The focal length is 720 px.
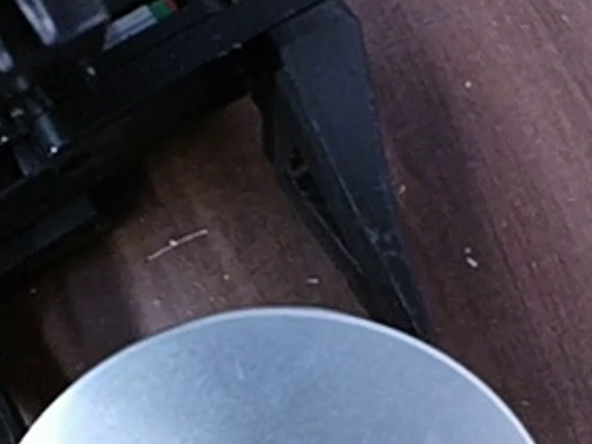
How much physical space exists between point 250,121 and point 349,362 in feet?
0.419

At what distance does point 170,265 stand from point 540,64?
0.129 metres

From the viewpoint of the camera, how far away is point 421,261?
0.199m

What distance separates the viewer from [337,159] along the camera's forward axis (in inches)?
5.81

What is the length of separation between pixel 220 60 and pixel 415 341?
0.077 meters

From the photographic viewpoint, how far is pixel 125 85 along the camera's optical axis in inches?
5.49

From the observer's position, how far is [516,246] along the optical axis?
200mm

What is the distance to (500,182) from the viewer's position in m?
0.205

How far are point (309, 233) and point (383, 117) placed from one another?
0.137 ft

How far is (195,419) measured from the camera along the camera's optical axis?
0.298 ft

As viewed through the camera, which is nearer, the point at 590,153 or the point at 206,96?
the point at 206,96

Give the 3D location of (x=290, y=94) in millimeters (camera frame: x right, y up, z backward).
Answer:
(-1, 26, -147)

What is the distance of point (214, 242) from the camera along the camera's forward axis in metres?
0.201

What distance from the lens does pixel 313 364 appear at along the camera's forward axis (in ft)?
0.307

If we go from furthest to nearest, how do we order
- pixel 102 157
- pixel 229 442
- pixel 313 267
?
pixel 313 267, pixel 102 157, pixel 229 442

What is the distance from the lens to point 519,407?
0.189 metres

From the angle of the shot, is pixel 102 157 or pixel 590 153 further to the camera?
pixel 590 153

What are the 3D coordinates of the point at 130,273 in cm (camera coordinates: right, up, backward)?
(-4.7, -1.5, -19.9)

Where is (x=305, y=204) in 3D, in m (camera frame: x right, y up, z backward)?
(0.002, 0.005, -0.185)

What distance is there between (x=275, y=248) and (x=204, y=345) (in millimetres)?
108

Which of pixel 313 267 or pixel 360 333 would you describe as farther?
pixel 313 267

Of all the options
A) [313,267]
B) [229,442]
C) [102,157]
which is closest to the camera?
[229,442]

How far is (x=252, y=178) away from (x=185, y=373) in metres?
0.118
